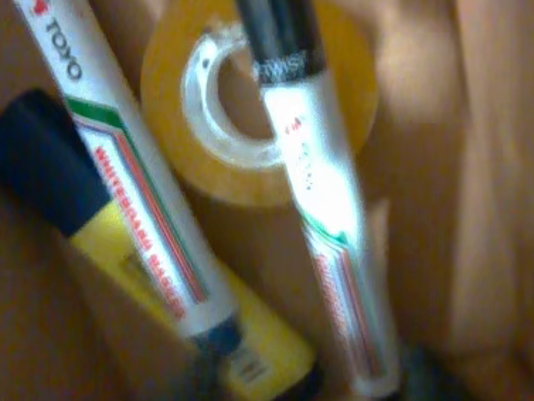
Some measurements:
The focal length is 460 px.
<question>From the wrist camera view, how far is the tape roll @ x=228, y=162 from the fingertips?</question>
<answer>About 5.4 centimetres</answer>
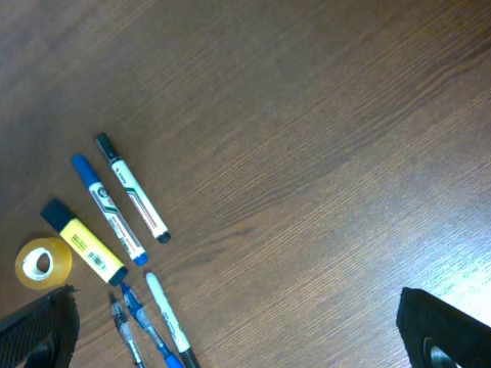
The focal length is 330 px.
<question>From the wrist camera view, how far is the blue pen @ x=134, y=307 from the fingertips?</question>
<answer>About 29.4 centimetres</answer>
